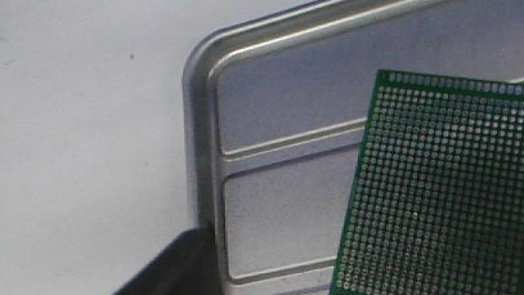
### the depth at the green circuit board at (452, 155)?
About 0.206 m.

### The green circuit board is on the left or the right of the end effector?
Right.

